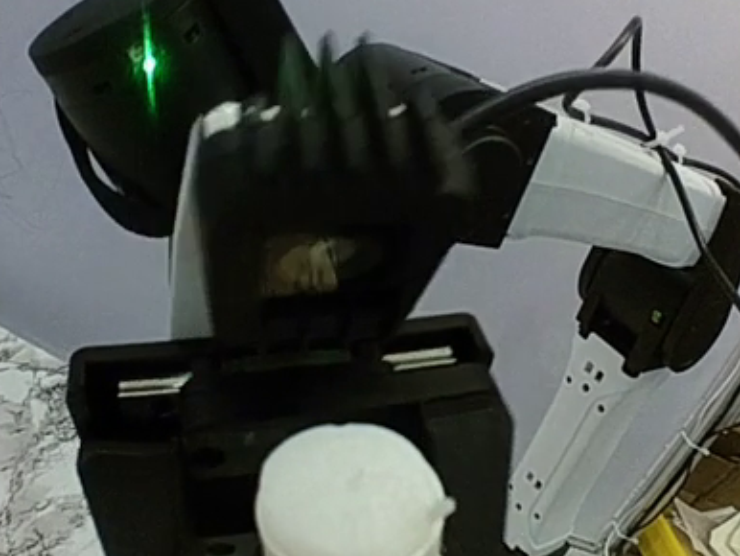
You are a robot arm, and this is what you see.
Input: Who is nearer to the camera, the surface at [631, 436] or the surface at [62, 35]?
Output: the surface at [62, 35]
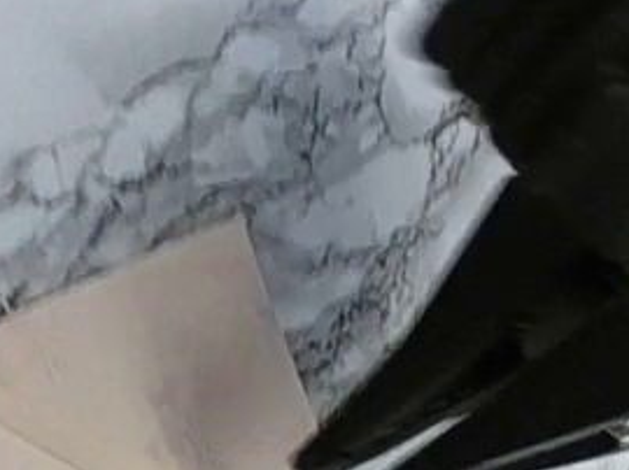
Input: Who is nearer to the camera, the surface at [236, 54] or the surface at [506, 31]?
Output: the surface at [506, 31]
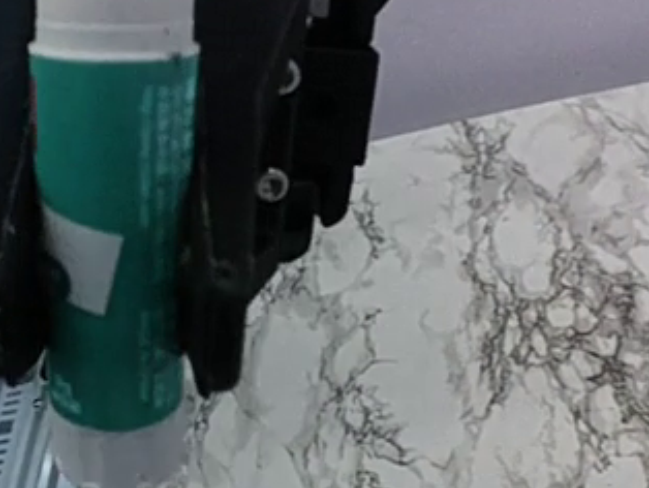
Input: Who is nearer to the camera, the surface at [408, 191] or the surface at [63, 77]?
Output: the surface at [63, 77]
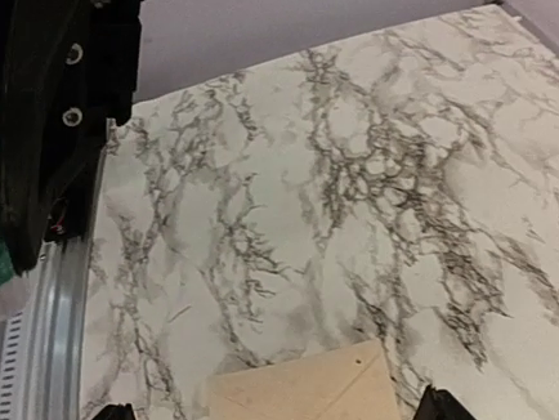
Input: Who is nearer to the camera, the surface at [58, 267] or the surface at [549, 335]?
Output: the surface at [549, 335]
